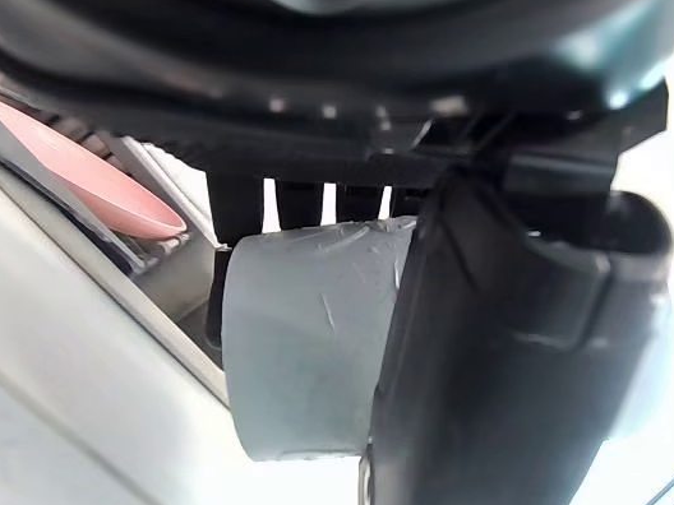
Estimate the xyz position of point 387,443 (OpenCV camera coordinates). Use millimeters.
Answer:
(9, 36, 70)

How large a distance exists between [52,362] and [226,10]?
0.313 ft

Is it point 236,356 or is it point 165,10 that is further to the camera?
point 236,356

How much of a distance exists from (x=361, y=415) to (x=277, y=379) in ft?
0.076

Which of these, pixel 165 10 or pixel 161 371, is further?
pixel 161 371

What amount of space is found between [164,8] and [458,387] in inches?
2.35

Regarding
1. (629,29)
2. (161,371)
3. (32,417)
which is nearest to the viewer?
(629,29)

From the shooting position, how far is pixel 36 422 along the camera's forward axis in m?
0.089

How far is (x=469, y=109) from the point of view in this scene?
0.050m

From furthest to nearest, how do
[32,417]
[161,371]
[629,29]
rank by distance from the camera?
1. [161,371]
2. [32,417]
3. [629,29]

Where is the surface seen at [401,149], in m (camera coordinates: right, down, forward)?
(0.010, -0.016, 0.061)

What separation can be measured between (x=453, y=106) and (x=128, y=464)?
4.23 inches

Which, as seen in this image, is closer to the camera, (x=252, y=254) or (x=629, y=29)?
(x=629, y=29)

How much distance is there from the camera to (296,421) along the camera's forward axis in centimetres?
9.8

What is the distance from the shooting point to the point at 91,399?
0.331ft

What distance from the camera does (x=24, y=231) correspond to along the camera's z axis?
0.131m

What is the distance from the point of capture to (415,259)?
63 millimetres

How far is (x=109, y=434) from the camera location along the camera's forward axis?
97 millimetres

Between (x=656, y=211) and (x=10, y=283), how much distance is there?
0.466 ft

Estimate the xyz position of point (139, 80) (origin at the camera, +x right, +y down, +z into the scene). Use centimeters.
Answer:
(-2.4, -2.1, 5.0)

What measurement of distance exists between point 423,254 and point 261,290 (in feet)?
0.181

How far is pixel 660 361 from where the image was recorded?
83 mm

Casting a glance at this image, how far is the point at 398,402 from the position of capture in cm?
6.6
